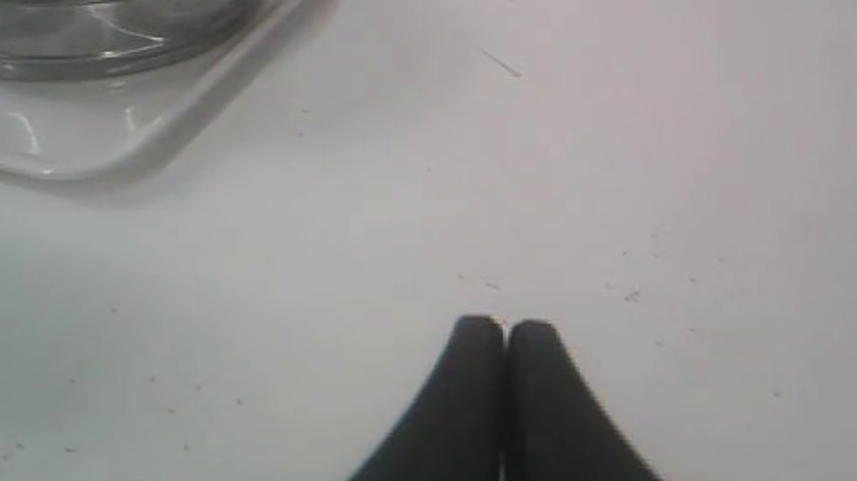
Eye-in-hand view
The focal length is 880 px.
The distance separating the tray @ (79, 138) from the fingertips is 13.6 inches.
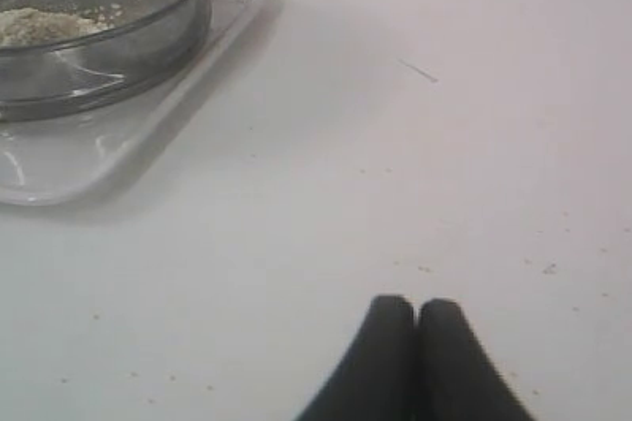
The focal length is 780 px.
The distance separating the tray @ (87, 140) from the fingertips is 14.2 inches.
